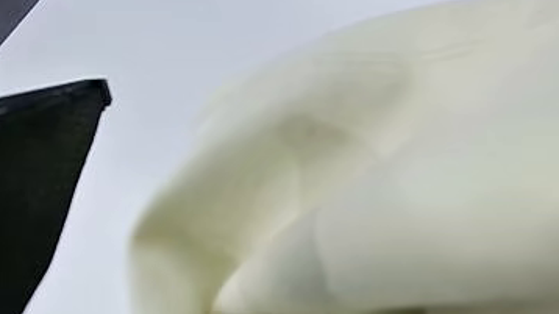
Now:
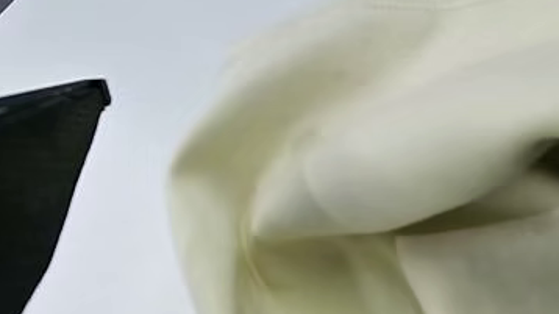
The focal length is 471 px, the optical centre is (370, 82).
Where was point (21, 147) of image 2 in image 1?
on the gripper
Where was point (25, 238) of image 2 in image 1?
on the gripper
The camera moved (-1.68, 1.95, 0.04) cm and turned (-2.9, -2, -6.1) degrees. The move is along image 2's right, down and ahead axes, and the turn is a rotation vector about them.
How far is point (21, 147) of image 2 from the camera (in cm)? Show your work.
Match in image 1: it moves with the camera, so can't triangulate
Depth by eye ≈ 6.9 cm
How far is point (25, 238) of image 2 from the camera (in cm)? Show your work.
Match in image 1: it moves with the camera, so can't triangulate
Depth by eye ≈ 7.1 cm
